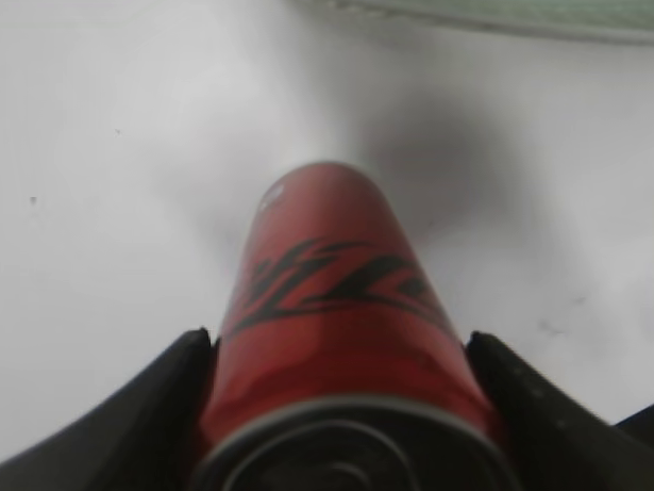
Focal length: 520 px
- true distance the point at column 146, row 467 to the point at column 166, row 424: 0.9 centimeters
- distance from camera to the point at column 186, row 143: 19.9 centimeters
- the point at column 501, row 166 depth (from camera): 20.3 centimeters
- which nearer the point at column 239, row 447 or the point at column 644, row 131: The point at column 239, row 447
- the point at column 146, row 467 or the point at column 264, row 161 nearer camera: The point at column 146, row 467
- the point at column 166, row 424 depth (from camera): 8.9 centimeters
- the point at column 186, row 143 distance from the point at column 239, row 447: 14.3 centimeters
